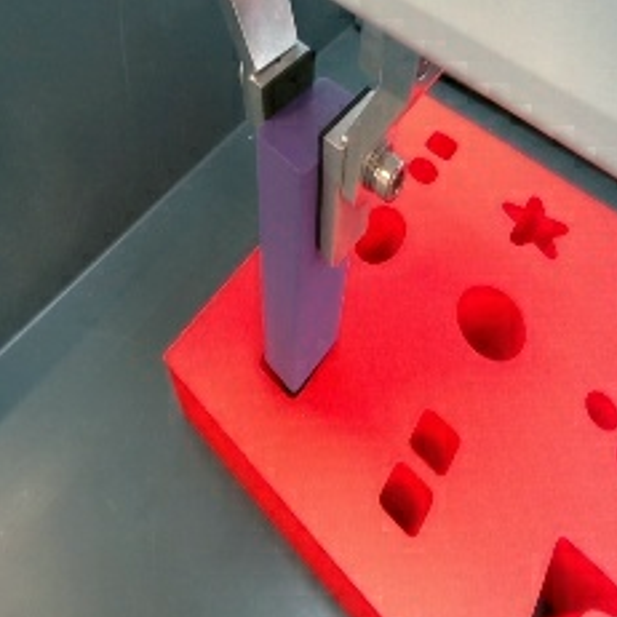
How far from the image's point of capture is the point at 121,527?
0.691 feet

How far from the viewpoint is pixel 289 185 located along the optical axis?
124 millimetres

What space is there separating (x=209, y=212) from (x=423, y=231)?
15.5 centimetres

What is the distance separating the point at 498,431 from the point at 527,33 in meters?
0.159

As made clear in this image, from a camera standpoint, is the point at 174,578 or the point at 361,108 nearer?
the point at 361,108

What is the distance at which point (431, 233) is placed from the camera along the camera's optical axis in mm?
242

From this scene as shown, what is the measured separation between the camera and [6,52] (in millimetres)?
207

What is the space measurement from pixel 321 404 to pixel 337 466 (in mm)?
22

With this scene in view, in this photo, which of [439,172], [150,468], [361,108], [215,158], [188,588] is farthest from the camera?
[215,158]

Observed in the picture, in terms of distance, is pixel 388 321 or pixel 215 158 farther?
pixel 215 158

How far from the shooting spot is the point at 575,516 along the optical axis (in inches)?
7.05

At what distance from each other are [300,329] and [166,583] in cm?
12.0

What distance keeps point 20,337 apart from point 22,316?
0.033 feet

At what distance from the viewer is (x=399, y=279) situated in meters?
0.227

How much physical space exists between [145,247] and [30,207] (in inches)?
2.86

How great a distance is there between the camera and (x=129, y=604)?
196 mm

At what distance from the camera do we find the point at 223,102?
329 mm

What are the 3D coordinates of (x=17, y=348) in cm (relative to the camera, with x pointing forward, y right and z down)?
(24.9, -18.1, 1.9)

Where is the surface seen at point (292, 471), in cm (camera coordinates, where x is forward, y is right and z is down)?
(18.0, -0.7, 5.3)

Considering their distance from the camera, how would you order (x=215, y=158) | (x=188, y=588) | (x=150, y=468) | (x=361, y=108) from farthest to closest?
1. (x=215, y=158)
2. (x=150, y=468)
3. (x=188, y=588)
4. (x=361, y=108)

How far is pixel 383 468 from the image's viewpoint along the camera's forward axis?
0.183 m

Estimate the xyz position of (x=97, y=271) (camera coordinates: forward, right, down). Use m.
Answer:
(0.278, -0.145, -0.019)

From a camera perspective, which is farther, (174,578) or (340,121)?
(174,578)
